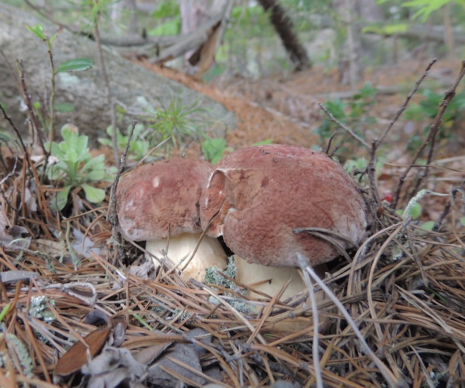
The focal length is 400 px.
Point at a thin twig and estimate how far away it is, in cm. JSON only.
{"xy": [108, 90], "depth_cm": 34.0}
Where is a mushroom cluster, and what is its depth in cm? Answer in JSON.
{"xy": [245, 212], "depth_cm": 20.4}
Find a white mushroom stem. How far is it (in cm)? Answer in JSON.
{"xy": [275, 277], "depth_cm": 22.5}
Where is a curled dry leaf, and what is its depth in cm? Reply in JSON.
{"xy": [80, 353], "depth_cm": 17.4}
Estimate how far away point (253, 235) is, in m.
0.198
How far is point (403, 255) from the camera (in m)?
0.222
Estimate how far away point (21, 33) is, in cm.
42.1
